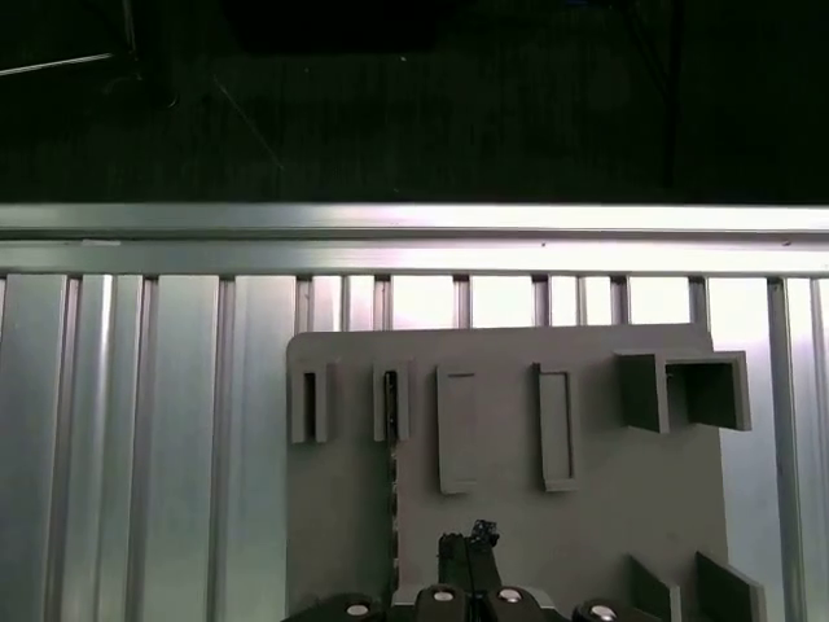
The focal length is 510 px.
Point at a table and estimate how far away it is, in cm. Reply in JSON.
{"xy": [157, 429], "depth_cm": 24.9}
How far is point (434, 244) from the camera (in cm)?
25.9
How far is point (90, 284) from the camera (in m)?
0.254
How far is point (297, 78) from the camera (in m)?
1.098
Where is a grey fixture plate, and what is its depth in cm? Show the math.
Position in the image: (622, 493)
Opposite edges: (289, 471), (722, 471)
Span in pixels = 722 - 289 = 433 px
Real span: about 20.8 cm
Distance = focal length * real span / span in pixels = 510 * 20.8 / 433 = 24.5 cm
